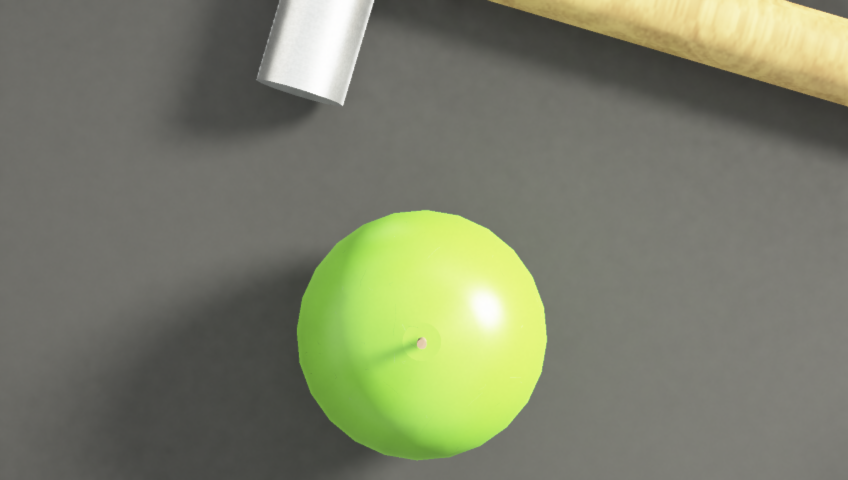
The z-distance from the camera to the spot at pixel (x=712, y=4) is 41 centimeters.
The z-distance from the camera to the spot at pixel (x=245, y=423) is 43 centimeters.
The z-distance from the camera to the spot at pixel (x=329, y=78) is 41 centimeters.
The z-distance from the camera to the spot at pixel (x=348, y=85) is 42 centimeters.
